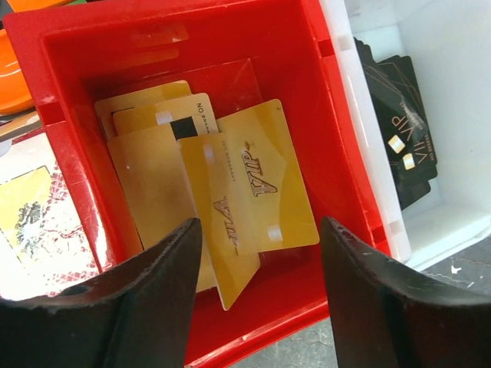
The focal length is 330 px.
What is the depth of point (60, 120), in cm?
11.5
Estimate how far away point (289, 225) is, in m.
0.194
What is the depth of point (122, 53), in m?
0.145
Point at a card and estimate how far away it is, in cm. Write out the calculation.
Position in the image: (149, 115)
Edge pixels: (114, 123), (212, 112)
Apparent size = √((212 - 114)² + (123 - 112)²) = 99 px
True size ≈ 5.4 cm
Distance = focal length · true size / apparent size = 330 · 5.4 / 99 = 18.0 cm
